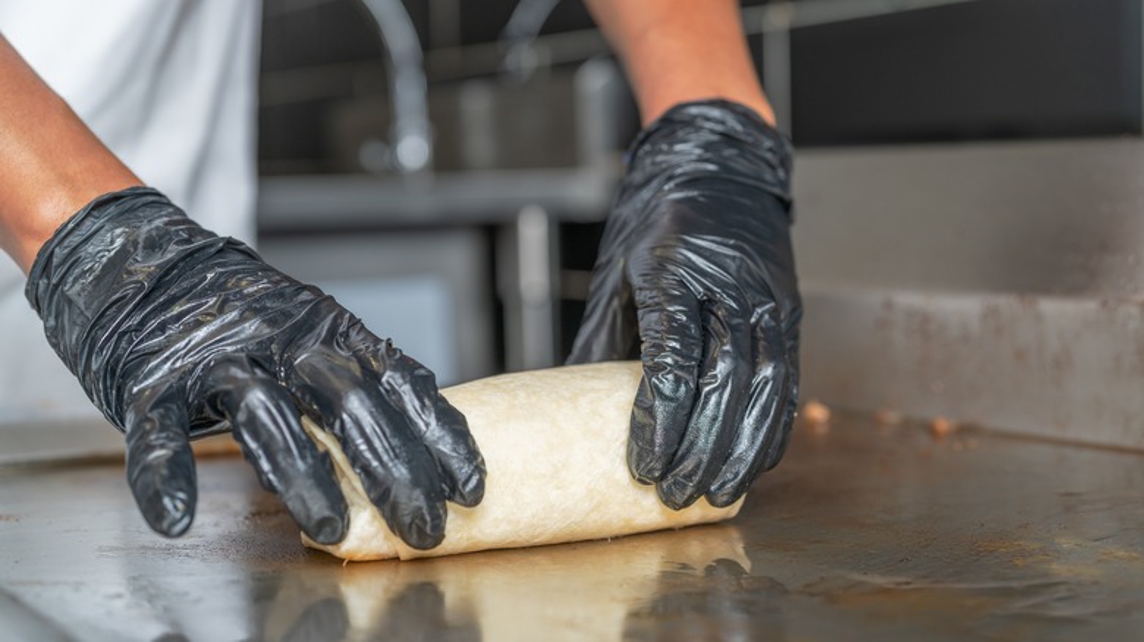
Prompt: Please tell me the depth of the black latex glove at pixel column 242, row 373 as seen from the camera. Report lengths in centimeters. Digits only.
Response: 77.7

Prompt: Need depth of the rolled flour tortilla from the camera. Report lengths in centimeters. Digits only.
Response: 84.2

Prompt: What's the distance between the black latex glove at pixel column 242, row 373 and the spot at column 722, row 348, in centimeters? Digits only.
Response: 19.9

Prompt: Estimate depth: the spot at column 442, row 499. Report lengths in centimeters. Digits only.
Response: 79.2

